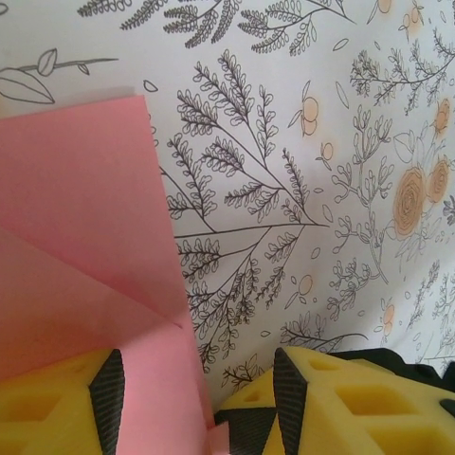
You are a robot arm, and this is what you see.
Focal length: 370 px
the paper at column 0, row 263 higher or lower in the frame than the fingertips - higher
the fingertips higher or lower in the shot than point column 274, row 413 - higher
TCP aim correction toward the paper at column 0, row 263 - 4 centimetres left; 3 centimetres up
